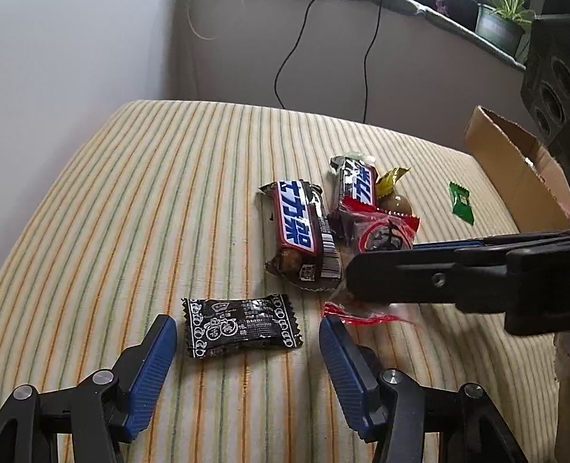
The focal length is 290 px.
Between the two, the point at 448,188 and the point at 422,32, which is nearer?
the point at 448,188

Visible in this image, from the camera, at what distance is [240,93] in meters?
0.556

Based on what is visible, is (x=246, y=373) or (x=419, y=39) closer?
(x=246, y=373)

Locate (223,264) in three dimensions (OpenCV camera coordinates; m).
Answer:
(-0.032, 0.017, 0.148)

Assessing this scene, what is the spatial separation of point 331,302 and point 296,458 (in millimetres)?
77

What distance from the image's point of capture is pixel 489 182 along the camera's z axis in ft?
0.986

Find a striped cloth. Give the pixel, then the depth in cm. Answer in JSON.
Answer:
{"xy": [111, 224], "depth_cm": 14.9}

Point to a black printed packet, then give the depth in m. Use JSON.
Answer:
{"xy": [242, 326], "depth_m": 0.119}

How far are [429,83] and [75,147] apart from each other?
682 mm

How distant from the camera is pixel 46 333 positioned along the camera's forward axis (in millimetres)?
97

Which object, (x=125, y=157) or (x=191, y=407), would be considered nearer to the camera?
(x=191, y=407)

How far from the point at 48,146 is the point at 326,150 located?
23.8cm

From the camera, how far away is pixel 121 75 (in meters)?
0.280

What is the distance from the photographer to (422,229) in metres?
0.203

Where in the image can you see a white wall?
(16,48)

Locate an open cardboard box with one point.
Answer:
[510,166]

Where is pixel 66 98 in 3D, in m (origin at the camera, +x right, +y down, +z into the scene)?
(-0.185, -0.121, 0.181)

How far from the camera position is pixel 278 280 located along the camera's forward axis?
149 mm

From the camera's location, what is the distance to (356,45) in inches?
19.34

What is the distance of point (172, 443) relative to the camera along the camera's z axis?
0.278ft

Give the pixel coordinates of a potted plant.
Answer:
(499, 20)

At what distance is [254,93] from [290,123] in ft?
1.147
